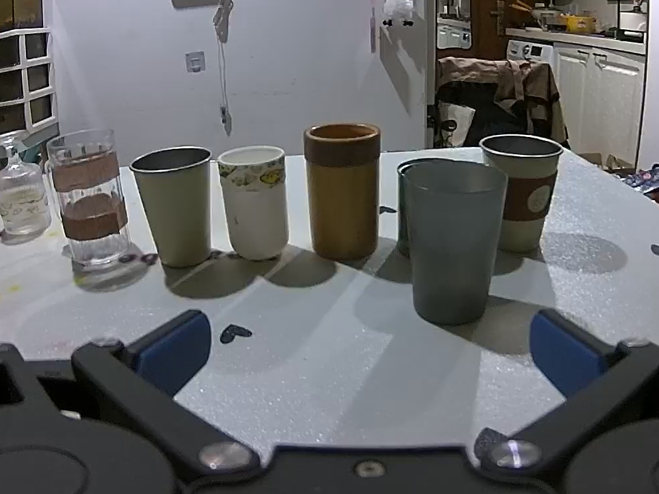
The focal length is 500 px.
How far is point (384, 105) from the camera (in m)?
1.400
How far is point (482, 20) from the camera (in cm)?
341.9
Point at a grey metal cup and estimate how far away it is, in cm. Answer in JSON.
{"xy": [454, 199], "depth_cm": 32.9}
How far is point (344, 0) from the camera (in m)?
1.289
